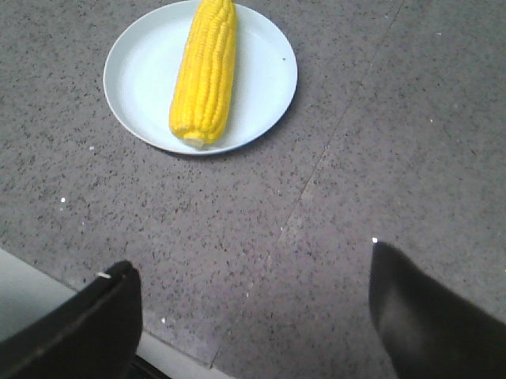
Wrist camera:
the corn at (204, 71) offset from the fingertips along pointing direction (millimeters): 258
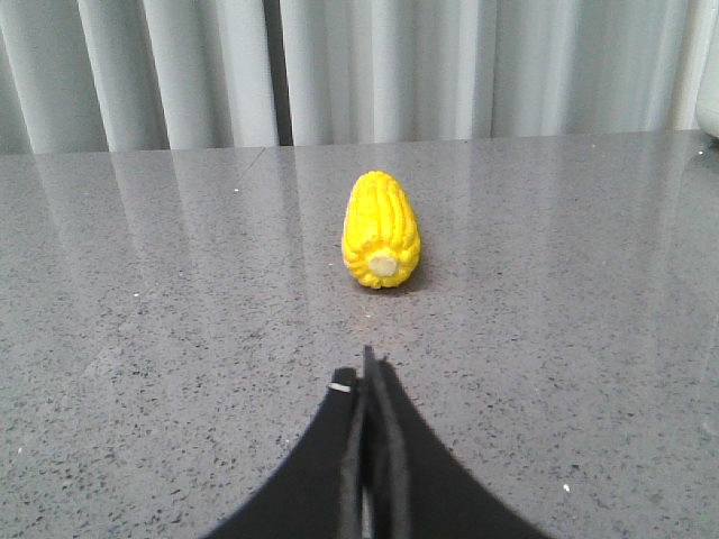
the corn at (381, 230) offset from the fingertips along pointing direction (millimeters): 233
